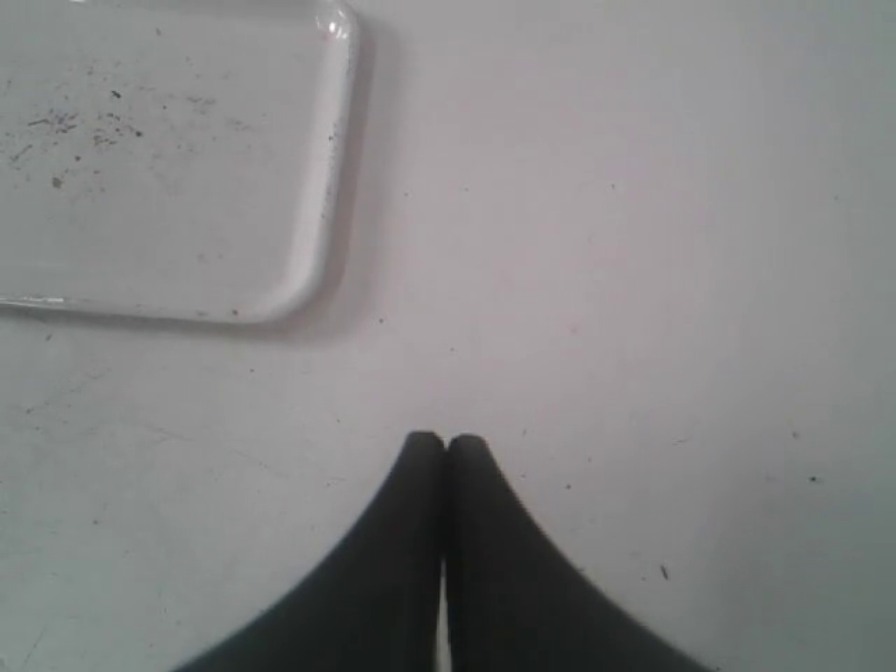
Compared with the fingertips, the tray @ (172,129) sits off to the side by 12.9cm left.
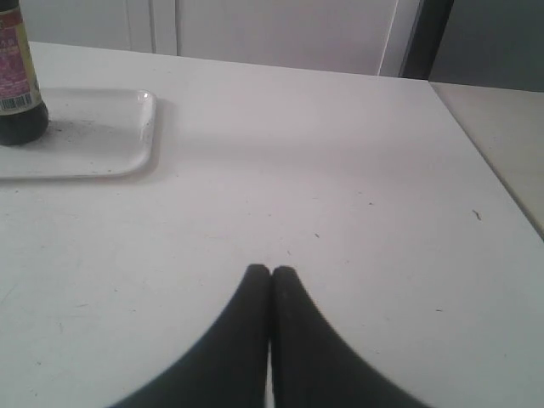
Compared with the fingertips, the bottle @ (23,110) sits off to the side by 23.9cm left.
